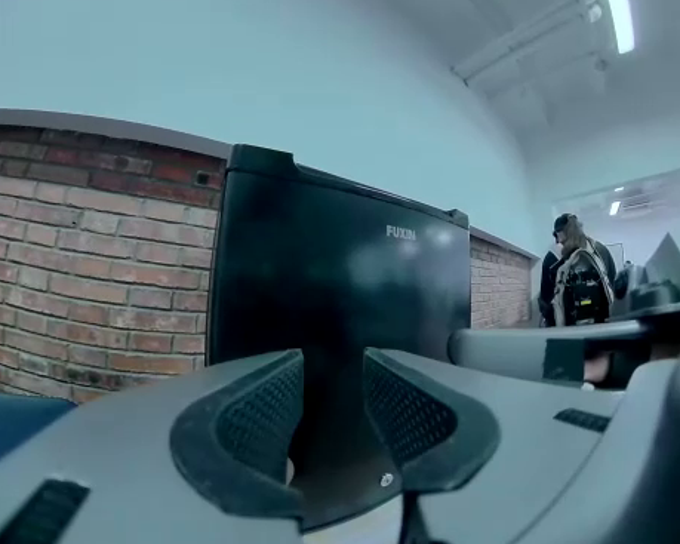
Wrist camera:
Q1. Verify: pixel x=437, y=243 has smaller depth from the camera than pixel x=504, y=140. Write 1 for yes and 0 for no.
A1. 1

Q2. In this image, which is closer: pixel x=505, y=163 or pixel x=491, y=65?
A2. pixel x=491, y=65

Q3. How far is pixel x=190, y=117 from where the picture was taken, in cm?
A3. 40.8

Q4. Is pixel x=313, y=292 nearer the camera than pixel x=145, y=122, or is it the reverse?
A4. pixel x=313, y=292

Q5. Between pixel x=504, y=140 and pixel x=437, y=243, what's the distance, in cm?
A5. 237.2

